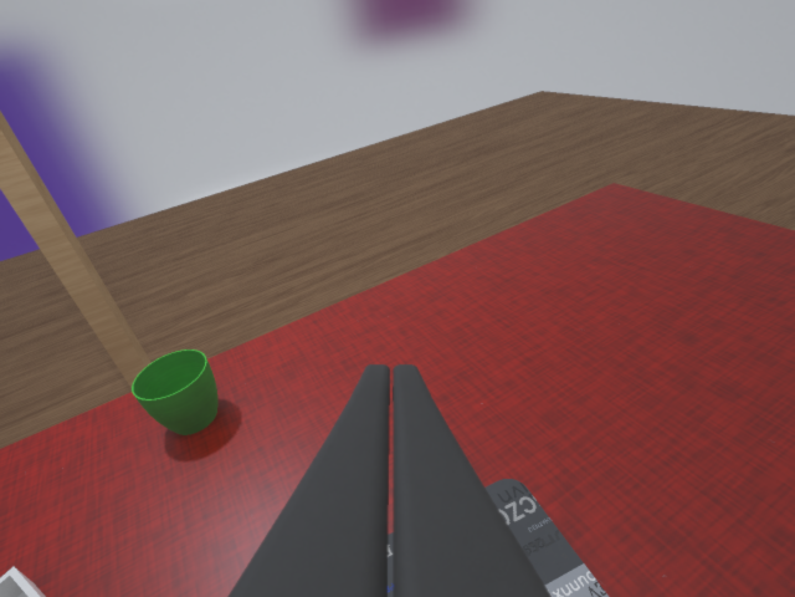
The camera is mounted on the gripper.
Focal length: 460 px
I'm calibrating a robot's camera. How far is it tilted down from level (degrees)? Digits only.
33
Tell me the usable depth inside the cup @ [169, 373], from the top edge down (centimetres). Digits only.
6.7
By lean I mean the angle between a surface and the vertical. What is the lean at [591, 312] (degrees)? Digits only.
90
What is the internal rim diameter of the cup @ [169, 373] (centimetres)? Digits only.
7.6
